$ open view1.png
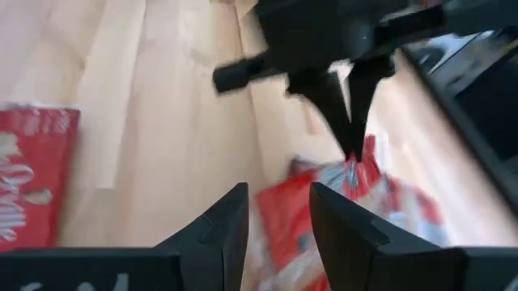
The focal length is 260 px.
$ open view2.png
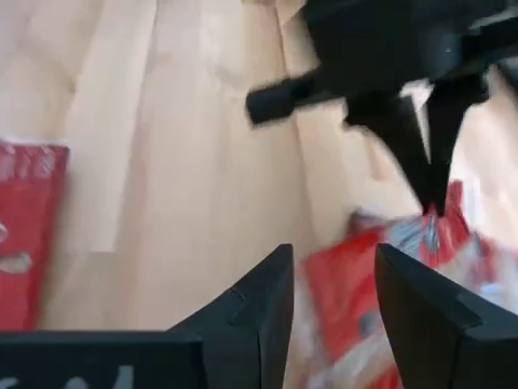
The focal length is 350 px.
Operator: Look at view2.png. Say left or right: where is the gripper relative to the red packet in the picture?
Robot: right
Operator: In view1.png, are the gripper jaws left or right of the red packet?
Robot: right
